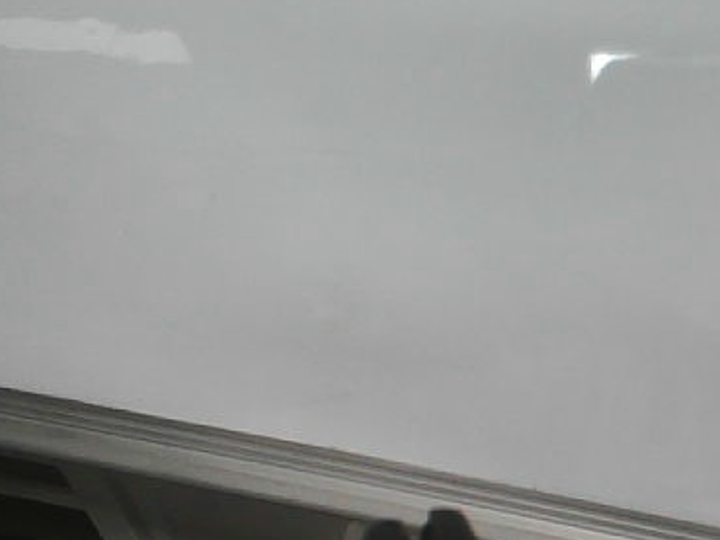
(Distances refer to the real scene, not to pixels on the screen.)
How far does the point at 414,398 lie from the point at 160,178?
0.097 m

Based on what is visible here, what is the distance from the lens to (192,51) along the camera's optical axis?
269mm

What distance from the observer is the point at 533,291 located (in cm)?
25.4

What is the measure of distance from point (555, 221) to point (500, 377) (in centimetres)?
4.7

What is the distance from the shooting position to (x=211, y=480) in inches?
11.72

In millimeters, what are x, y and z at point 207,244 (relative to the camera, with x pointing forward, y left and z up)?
(283, 44, 7)

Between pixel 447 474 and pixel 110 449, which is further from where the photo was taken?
pixel 110 449

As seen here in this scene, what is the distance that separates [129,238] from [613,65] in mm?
148

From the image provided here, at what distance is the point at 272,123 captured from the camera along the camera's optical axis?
10.51 inches

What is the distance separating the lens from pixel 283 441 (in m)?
0.292

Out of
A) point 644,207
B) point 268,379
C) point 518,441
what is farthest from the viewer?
point 268,379

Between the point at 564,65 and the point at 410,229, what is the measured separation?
2.32 inches

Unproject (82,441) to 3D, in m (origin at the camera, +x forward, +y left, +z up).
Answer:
(0.310, 0.088, -0.055)

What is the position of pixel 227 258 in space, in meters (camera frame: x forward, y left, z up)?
(0.282, 0.039, 0.003)

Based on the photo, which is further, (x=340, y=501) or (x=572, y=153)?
(x=340, y=501)

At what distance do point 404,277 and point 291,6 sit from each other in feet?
0.253

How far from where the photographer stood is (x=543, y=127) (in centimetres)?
24.2

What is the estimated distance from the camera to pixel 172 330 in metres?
0.295

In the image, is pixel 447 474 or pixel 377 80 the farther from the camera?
pixel 447 474

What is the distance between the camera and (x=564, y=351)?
25.6 cm

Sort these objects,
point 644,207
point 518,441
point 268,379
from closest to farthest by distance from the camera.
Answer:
point 644,207, point 518,441, point 268,379

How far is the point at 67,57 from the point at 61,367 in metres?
0.096

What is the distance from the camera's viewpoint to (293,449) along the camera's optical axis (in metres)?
0.292
